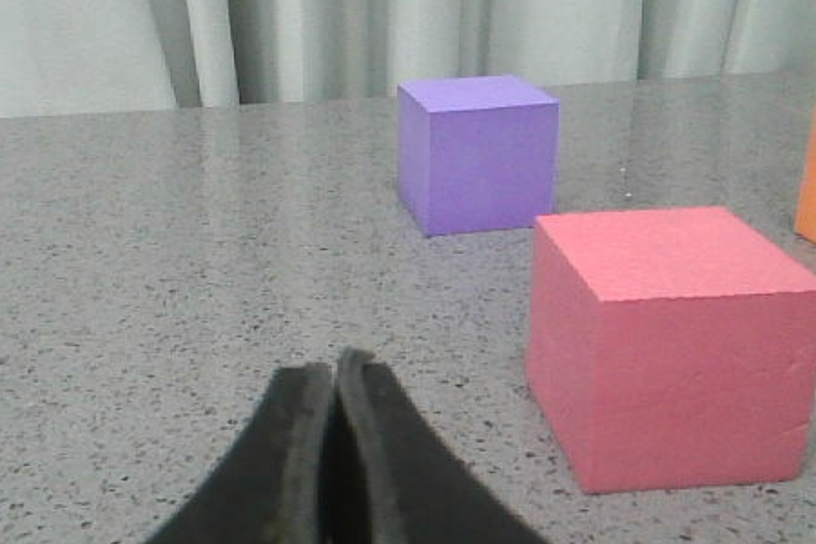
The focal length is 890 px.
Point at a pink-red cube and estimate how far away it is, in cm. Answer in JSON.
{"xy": [680, 330], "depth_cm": 22.5}
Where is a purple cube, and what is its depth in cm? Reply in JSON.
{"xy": [479, 135], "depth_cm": 39.6}
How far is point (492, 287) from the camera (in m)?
0.36
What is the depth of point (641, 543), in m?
0.23
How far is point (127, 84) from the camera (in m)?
0.64
